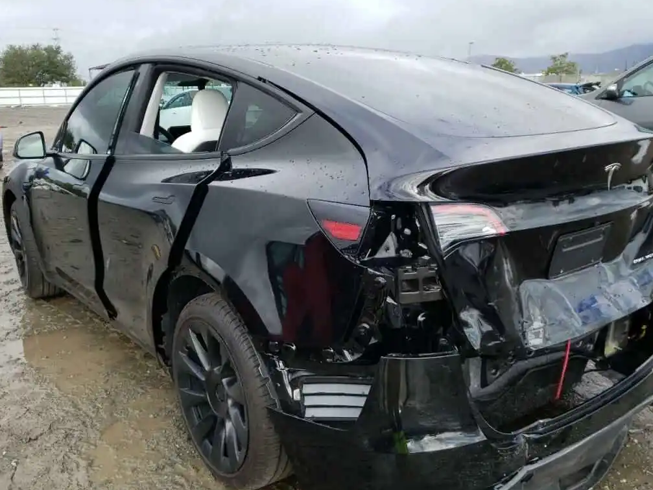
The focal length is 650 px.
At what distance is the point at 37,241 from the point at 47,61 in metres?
75.6

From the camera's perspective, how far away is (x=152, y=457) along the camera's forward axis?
2740 mm

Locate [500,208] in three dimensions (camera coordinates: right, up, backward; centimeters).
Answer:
(49, 10, -184)

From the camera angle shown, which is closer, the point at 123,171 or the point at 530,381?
the point at 530,381

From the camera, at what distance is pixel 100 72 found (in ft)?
11.6

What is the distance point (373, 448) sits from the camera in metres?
1.83

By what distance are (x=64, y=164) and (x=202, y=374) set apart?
1.72 meters

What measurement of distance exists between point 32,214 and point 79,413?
5.09 feet

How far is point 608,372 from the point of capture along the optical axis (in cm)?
227

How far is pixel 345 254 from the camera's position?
1.85 m

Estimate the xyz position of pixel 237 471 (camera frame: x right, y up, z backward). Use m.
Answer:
(-0.32, -0.81, -2.33)

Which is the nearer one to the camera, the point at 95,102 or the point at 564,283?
the point at 564,283

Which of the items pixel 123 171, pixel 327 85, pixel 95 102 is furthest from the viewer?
pixel 95 102

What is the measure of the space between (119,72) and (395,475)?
8.05 feet

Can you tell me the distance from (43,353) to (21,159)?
1148 millimetres

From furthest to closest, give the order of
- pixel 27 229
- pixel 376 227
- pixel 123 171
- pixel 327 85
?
pixel 27 229 > pixel 123 171 > pixel 327 85 > pixel 376 227

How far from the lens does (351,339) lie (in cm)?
186

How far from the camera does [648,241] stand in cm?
236

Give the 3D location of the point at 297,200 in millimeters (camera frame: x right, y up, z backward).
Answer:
(-89, 137, -2008)

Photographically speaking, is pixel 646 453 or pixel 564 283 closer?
pixel 564 283

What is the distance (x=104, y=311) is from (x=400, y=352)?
83.1 inches

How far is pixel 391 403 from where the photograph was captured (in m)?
1.79

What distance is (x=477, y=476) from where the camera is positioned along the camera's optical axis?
1.80 meters
